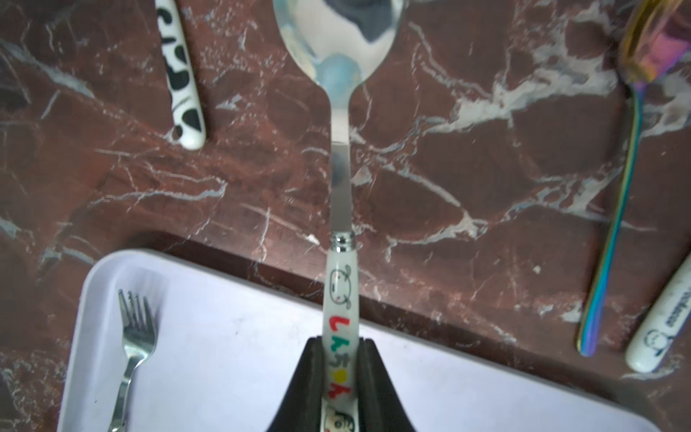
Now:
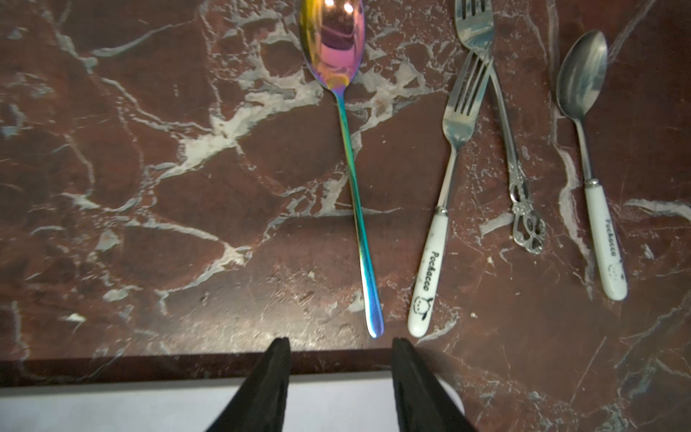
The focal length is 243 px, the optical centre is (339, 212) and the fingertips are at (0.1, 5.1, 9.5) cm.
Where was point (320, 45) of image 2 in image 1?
[658, 34]
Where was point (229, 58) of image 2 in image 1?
[532, 28]
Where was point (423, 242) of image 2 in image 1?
[670, 273]
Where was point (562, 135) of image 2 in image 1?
out of view
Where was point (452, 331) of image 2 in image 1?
[666, 379]
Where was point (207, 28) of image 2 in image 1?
out of view
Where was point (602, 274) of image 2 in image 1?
out of view
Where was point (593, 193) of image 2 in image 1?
out of view
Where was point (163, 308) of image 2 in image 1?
[388, 256]
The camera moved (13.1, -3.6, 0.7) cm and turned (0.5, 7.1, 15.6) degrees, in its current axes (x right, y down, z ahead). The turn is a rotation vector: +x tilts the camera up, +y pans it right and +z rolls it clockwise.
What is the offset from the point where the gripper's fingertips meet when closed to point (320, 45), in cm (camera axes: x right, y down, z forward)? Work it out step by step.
In image 1: (658, 34)
Lens distortion: small
With the camera's turn undone = (658, 34) rotated by (-0.5, -7.1, -15.6) degrees = (537, -6)
Parallax in x = 537 - 320 = 217 px
Pixels from centre = 537 - 339 = 198 px
Depth = (focal length * move right - pixels from centre * move ahead) / parallax = (243 * 13.1 - 198 * 0.7) / 217 = (3183.3 - 138.6) / 217 = 3044.7 / 217 = 14.0 cm
Right of the camera: about -1.1 cm
Down from the camera: about -9.0 cm
From the fingertips = (right, down, depth) - fingertips = (-1.1, -9.0, 14.0) - (0.1, 5.1, 9.5) = (-1.2, -14.1, 4.5) cm
Between the fingers? no
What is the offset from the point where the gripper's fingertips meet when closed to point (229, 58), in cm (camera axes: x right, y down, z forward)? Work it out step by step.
In image 1: (532, 28)
Lens distortion: small
With the camera's turn undone = (532, 28) rotated by (-0.5, -7.1, -15.6) degrees = (436, 7)
Parallax in x = 436 - 229 = 207 px
Pixels from centre = 436 - 339 = 97 px
Depth = (focal length * move right - pixels from centre * move ahead) / parallax = (243 * 13.1 - 97 * 0.7) / 207 = (3183.3 - 67.9) / 207 = 3115.4 / 207 = 15.1 cm
Right of the camera: about -6.8 cm
Down from the camera: about -9.0 cm
From the fingertips = (right, down, depth) - fingertips = (-6.8, -9.0, 15.1) - (0.1, 5.1, 9.5) = (-6.9, -14.1, 5.6) cm
Between the fingers? no
